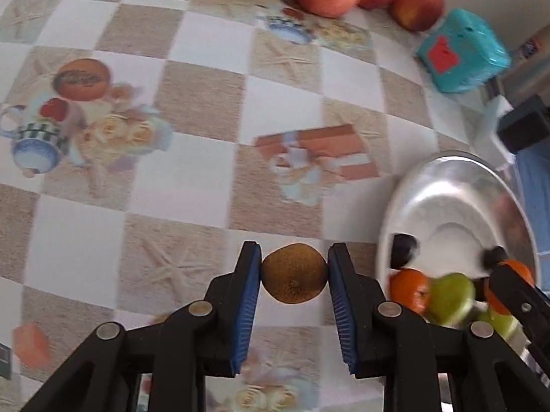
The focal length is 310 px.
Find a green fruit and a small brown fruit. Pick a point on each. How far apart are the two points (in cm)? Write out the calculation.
Green fruit: at (451, 299), depth ≈ 19.4 cm
Small brown fruit: at (295, 272), depth ≈ 10.8 cm
Offset in the image plane ≈ 13.3 cm
Depth offset = 19.4 - 10.8 = 8.6 cm
Distance = sqrt(offset in the image plane^2 + depth offset^2) = sqrt(13.3^2 + 8.6^2) = 15.8 cm
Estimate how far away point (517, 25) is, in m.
0.426
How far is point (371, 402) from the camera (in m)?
0.175
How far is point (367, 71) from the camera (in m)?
0.296
